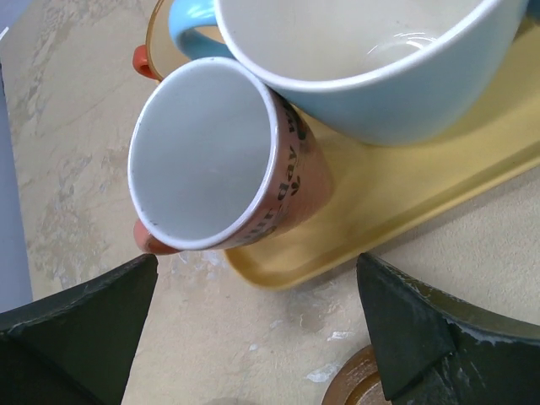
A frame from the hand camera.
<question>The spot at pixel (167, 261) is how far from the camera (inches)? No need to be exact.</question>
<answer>about 9 inches</answer>
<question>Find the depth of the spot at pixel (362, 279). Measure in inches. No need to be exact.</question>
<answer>about 5 inches</answer>
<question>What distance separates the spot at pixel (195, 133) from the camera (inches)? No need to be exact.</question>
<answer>about 5 inches</answer>
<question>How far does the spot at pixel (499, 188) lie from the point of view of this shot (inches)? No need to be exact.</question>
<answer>about 6 inches</answer>
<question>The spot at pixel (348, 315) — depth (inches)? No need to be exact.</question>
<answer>about 7 inches</answer>
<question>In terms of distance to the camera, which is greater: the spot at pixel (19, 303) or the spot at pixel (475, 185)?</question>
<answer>the spot at pixel (19, 303)</answer>
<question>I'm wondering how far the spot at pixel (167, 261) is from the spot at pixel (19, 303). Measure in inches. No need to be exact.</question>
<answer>about 9 inches</answer>
